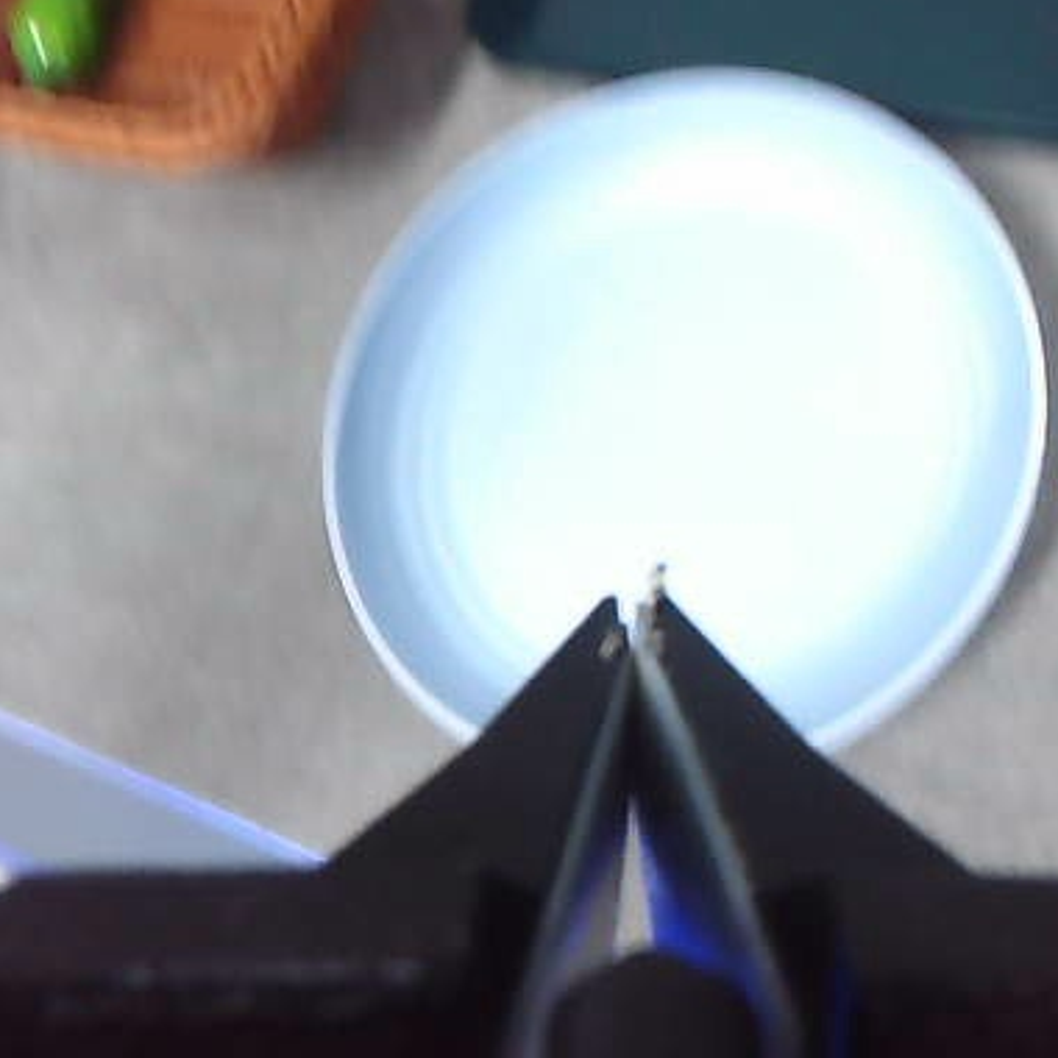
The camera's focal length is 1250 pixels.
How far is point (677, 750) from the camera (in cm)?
9.7
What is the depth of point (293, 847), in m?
0.36
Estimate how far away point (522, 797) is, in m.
0.09
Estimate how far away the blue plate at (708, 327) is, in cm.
35.6
